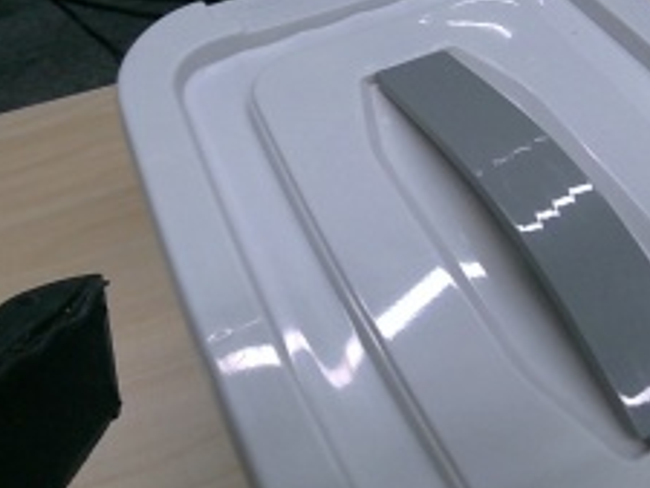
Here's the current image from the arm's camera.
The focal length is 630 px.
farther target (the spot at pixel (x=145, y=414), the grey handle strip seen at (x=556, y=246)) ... The spot at pixel (x=145, y=414).
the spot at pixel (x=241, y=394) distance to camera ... 13.5 cm.
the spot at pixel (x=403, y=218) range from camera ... 16.7 cm.
